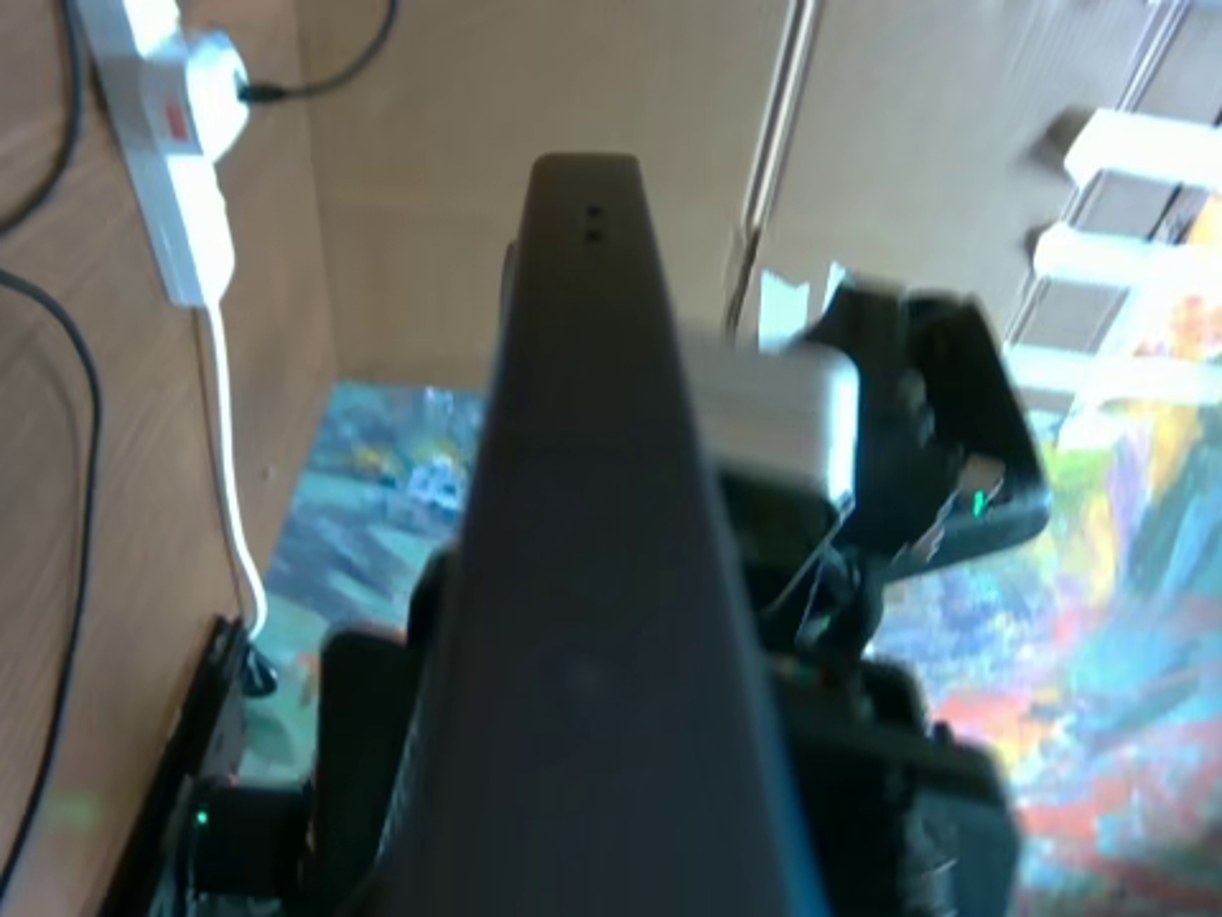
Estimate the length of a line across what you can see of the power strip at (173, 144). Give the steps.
Physical size ≈ 6.5 cm
Edge pixels: (126, 159), (245, 123)
Size in pixels = √((245 - 126)² + (159 - 123)²) = 124 px
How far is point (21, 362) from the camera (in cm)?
35.3
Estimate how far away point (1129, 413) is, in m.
0.968
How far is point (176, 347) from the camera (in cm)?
50.8
